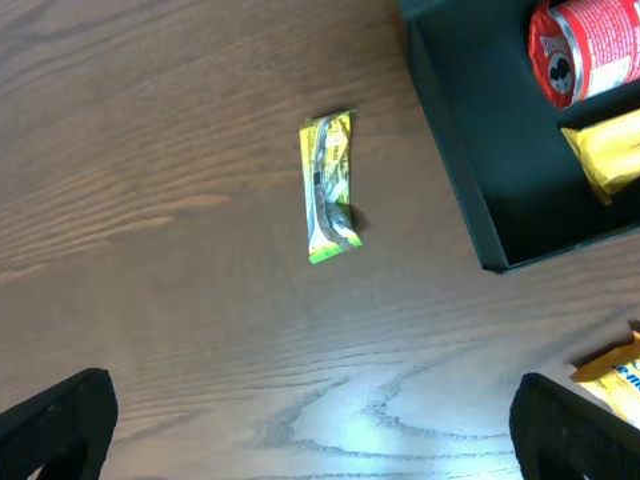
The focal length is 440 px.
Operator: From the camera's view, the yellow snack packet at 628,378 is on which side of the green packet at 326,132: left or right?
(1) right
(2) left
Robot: (1) right
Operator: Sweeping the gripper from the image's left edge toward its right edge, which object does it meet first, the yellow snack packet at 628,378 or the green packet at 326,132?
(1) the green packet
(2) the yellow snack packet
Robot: (1) the green packet
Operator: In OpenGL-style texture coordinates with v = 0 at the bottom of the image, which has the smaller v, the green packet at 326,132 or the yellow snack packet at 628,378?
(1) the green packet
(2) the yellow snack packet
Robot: (2) the yellow snack packet
